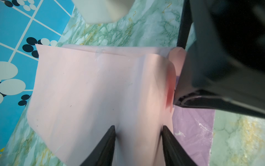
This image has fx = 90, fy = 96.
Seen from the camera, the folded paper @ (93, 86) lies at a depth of 11.9 cm.
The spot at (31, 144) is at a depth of 26.0 cm.
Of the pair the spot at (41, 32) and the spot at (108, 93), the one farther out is the spot at (41, 32).
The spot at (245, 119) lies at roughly 11.3 cm from the camera.
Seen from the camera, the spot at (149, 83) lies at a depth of 8.3 cm.
